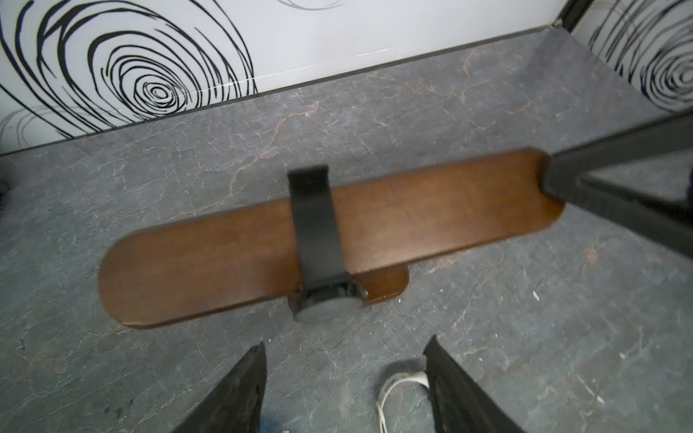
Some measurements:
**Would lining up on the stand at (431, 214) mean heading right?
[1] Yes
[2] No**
1

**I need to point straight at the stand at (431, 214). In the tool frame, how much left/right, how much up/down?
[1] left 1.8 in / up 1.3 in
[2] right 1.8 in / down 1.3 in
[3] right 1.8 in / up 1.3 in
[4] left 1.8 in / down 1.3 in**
3

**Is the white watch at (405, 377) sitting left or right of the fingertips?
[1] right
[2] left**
1

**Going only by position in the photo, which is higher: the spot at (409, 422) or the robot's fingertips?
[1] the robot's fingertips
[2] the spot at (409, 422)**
1

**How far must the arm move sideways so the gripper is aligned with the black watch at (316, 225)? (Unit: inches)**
Left 0.5 in

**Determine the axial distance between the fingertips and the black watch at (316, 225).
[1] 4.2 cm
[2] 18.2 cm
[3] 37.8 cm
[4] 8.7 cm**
1

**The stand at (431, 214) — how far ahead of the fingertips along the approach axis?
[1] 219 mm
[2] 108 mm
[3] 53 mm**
3

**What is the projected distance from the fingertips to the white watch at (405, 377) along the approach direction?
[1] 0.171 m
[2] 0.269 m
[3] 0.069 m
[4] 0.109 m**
3

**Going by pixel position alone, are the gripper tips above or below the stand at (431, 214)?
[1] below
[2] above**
1

